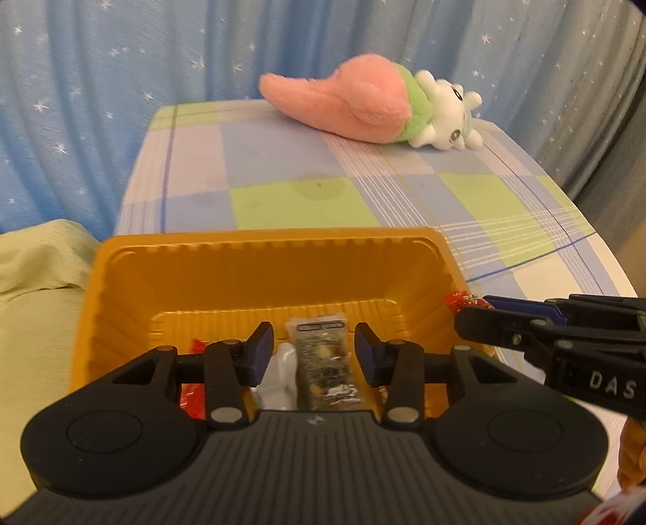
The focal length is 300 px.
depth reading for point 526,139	0.801 m
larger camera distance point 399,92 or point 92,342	point 399,92
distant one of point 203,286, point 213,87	point 213,87
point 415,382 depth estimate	0.074 m
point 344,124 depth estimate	0.396 m
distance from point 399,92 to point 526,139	0.794 m
